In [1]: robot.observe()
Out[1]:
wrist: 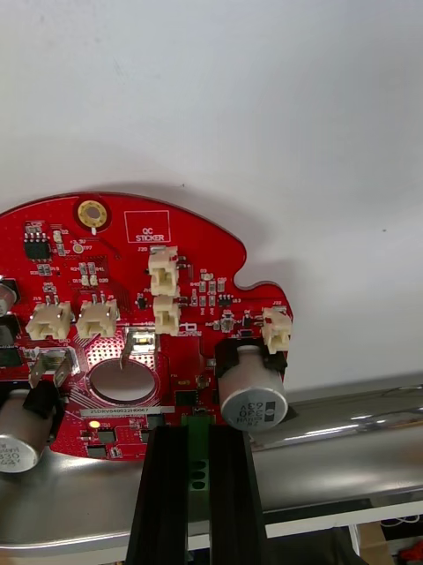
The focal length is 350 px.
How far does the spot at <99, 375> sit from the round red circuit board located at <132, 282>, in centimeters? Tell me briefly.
Approximately 3.2 cm.
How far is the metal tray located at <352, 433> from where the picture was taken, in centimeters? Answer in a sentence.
It's about 13.2 cm away.
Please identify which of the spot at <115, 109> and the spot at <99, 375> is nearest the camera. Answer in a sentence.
The spot at <115, 109> is closer.
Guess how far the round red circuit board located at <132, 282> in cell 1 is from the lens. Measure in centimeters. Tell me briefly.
8.1 cm or so.
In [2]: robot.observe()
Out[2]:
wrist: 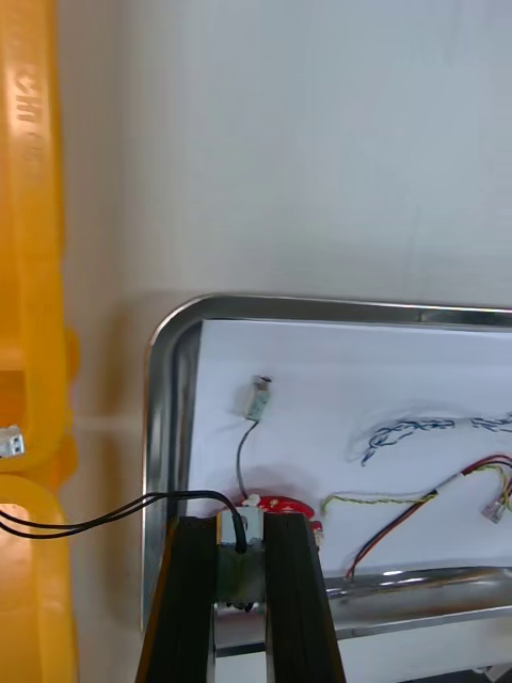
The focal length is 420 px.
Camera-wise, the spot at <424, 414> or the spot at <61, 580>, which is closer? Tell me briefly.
Closer: the spot at <61, 580>
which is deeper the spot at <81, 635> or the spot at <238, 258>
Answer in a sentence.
I think the spot at <81, 635>.
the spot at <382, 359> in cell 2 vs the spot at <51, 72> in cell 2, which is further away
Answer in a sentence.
I think the spot at <382, 359> in cell 2.
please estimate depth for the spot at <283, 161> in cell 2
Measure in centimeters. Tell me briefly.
Roughly 22.8 cm.
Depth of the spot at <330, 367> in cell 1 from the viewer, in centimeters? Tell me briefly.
12.5 cm, roughly.
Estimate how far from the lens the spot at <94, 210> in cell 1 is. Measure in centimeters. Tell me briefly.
Looks like 7.6 cm.
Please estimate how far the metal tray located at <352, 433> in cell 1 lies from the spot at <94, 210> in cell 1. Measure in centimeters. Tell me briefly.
~12.4 cm
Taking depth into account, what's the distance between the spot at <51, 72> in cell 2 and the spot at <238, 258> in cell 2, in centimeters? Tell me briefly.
About 12.5 cm.
